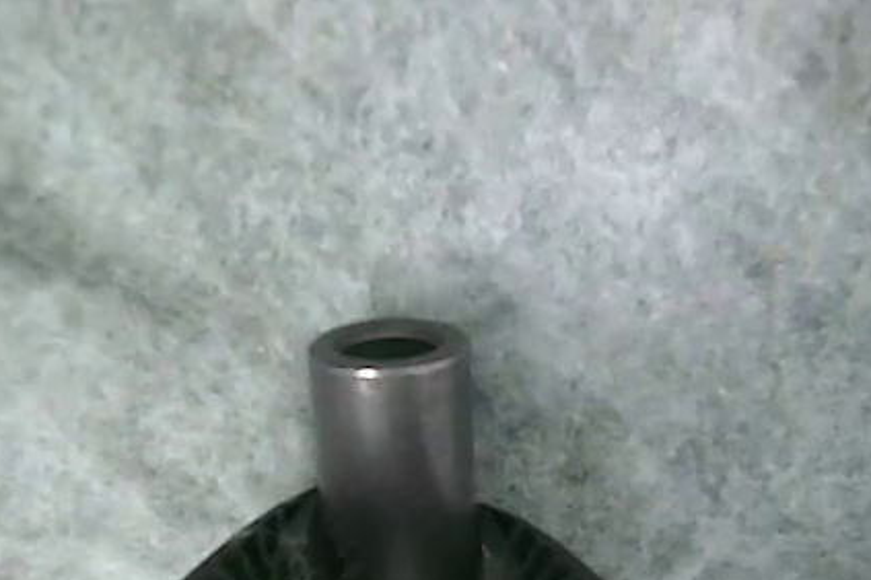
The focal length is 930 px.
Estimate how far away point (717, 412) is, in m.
0.122
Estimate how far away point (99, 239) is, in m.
0.109
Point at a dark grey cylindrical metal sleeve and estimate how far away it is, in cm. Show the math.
Pixel: (390, 441)
Edge pixels: (318, 483), (474, 473)
Size in the image = √((474 - 318)² + (483 - 473)²) = 156 px
Real size ≈ 1.8 cm
Depth = focal length × real size / size in the image = 930 × 1.8 / 156 = 10.7 cm
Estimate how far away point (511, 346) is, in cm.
11.8
